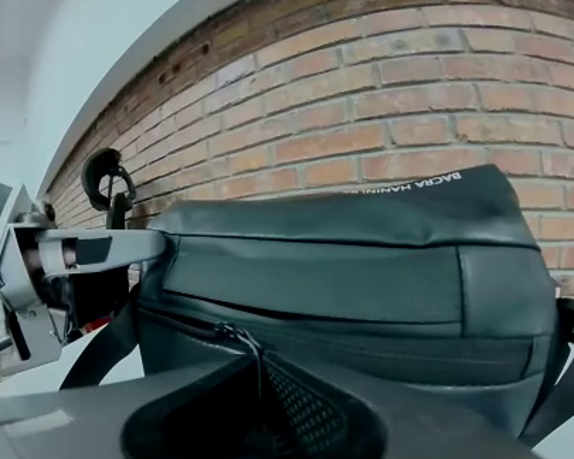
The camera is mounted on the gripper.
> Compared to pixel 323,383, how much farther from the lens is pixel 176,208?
approximately 12.9 centimetres
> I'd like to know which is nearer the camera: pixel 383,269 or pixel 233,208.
pixel 383,269
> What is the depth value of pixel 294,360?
approximately 9.1 centimetres
